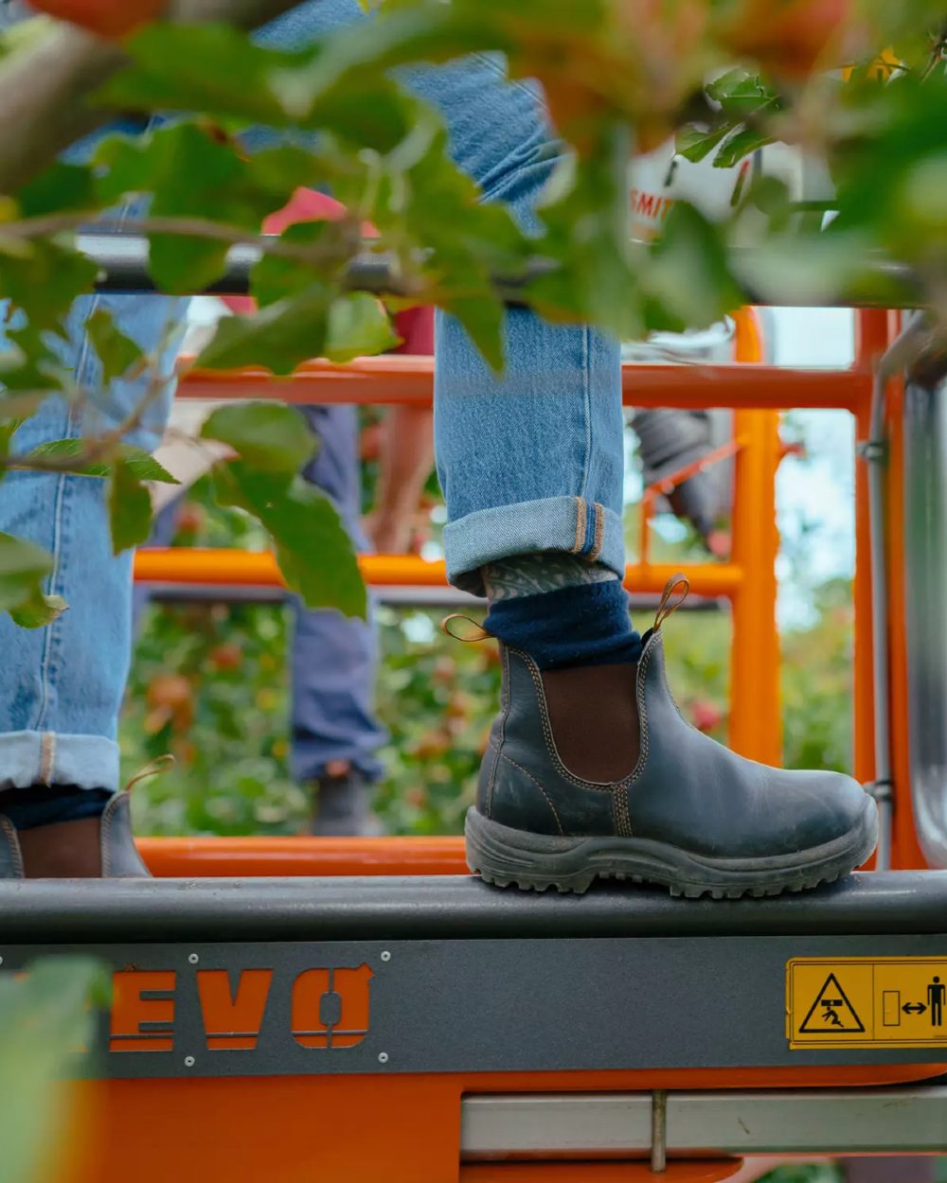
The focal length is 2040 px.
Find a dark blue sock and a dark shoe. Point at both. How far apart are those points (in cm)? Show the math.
Dark blue sock: at (568, 626), depth ≈ 151.5 cm
Dark shoe: at (648, 793), depth ≈ 152.6 cm
Offset across the image ≈ 13.8 cm
Depth offset = 152.6 − 151.5 = 1.1 cm
Straight-line distance = √(offset across the image² + depth offset²) = √(13.8² + 1.1²) = 13.8 cm
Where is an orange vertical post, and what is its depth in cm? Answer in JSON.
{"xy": [900, 639], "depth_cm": 192.0}
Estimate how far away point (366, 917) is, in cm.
149.3
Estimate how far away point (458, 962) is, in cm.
149.6
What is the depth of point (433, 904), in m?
1.498
